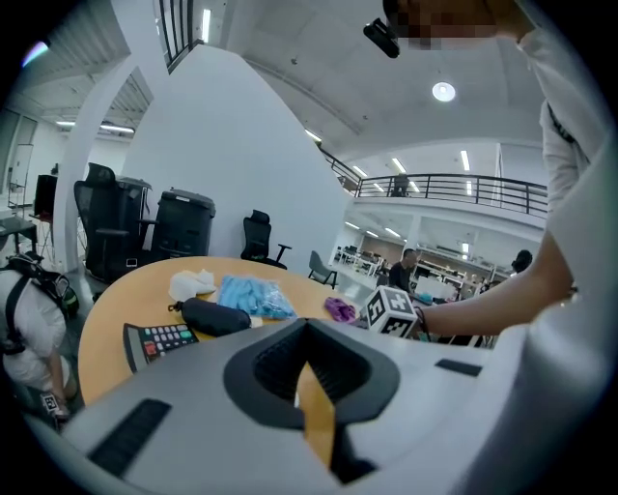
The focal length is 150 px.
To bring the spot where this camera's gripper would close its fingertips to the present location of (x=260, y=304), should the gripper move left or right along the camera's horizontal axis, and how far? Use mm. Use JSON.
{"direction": "left", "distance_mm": 153}

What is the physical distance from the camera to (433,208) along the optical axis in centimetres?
280.7

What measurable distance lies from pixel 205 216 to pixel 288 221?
1436 millimetres

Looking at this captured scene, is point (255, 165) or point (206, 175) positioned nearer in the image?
point (206, 175)

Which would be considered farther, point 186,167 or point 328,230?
point 328,230

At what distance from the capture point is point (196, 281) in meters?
0.347

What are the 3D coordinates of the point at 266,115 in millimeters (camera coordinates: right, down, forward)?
(-637, -2025, 1747)

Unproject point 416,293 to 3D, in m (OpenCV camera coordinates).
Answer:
(1.335, 0.576, 1.510)

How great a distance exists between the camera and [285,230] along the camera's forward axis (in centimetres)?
253.1

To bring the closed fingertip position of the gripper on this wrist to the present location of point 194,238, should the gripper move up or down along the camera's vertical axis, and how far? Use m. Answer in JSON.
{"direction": "up", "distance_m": 0.138}

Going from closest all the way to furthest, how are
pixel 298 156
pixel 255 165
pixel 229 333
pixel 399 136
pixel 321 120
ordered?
pixel 229 333 → pixel 255 165 → pixel 298 156 → pixel 399 136 → pixel 321 120

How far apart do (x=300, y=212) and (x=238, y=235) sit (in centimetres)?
118.9

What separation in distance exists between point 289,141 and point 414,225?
3.385 meters

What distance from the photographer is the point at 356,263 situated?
5437 millimetres

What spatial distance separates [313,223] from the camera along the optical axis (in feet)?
9.556

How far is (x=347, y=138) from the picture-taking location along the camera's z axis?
4.106 metres

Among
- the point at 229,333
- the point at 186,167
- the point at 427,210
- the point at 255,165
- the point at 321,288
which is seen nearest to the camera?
the point at 229,333

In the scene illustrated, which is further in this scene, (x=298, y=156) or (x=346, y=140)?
(x=346, y=140)

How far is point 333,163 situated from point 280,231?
3.425 metres

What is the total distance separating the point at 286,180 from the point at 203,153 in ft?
4.269

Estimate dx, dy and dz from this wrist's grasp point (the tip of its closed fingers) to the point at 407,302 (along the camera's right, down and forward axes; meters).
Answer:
(0.172, 0.048, 0.118)

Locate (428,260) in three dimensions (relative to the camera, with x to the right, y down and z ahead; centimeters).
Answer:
(369.8, 42.5, 374.3)

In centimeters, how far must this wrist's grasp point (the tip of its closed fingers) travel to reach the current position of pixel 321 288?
74.1

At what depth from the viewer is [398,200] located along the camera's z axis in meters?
3.515

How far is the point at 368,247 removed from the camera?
5.635m

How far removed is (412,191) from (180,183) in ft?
16.246

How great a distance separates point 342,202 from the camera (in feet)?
10.873
